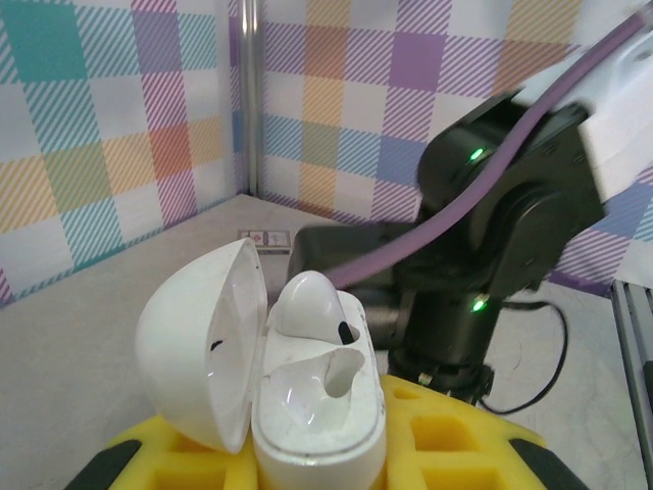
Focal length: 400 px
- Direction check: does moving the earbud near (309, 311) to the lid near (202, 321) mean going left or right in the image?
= left
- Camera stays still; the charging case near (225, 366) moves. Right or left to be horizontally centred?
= right
